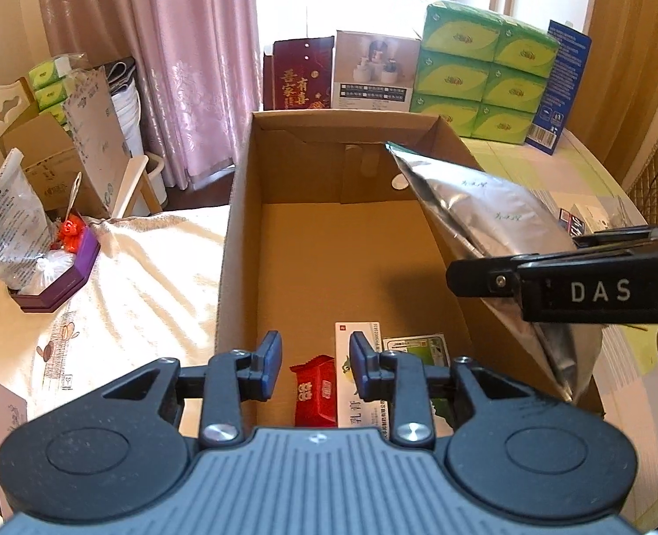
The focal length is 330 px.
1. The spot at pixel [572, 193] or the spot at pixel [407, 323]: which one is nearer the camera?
the spot at pixel [407, 323]
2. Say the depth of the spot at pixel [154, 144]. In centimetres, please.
around 131.6 centimeters
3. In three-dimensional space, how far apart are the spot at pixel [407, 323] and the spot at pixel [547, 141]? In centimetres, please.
around 53.7 centimeters
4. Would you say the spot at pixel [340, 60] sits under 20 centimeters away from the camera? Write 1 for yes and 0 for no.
0
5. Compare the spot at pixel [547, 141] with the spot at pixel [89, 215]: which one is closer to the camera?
the spot at pixel [547, 141]
